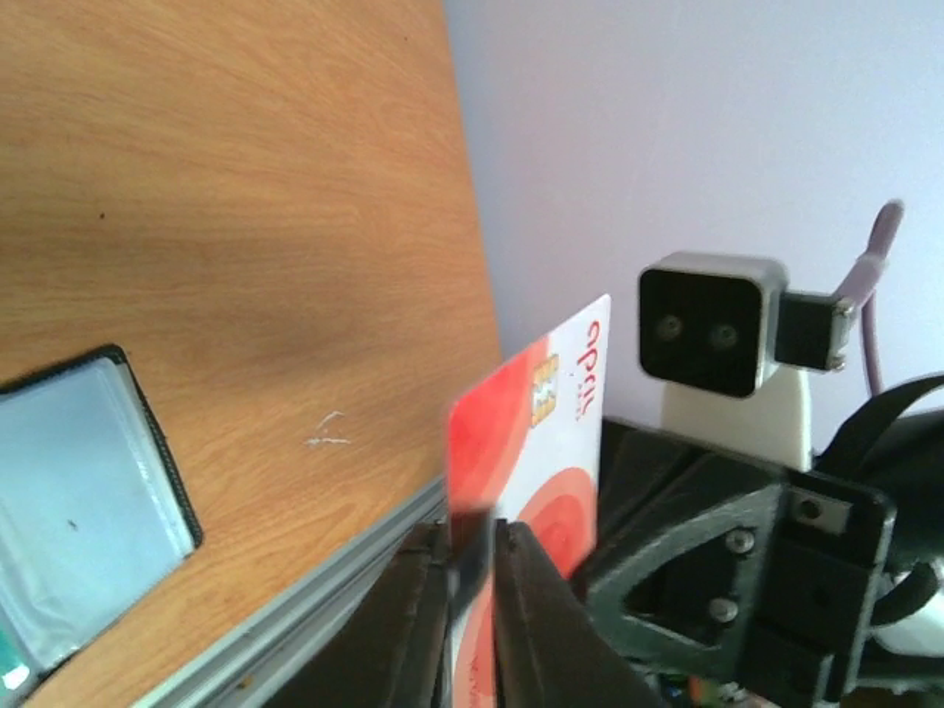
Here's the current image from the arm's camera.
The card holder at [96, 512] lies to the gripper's left.
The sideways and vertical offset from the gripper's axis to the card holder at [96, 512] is 148 mm to the left and 84 mm down.
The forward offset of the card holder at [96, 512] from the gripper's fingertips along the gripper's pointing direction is 101 mm.
